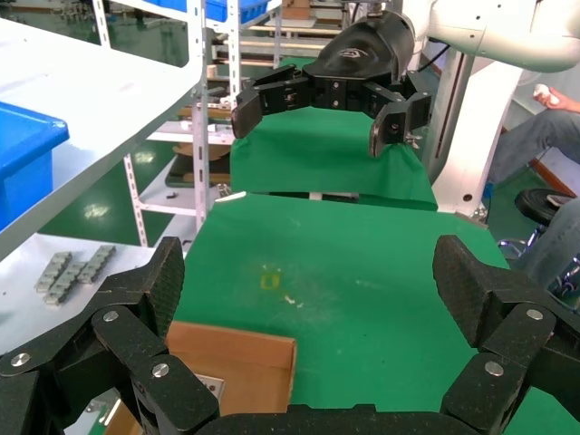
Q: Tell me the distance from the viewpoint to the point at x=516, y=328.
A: 3.9 in
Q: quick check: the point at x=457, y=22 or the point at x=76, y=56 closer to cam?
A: the point at x=457, y=22
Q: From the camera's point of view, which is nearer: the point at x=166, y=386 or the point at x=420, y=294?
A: the point at x=166, y=386
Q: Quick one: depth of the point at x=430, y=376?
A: 21.5 in
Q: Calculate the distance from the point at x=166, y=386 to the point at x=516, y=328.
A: 3.4 in
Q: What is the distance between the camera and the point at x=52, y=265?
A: 31.8 in
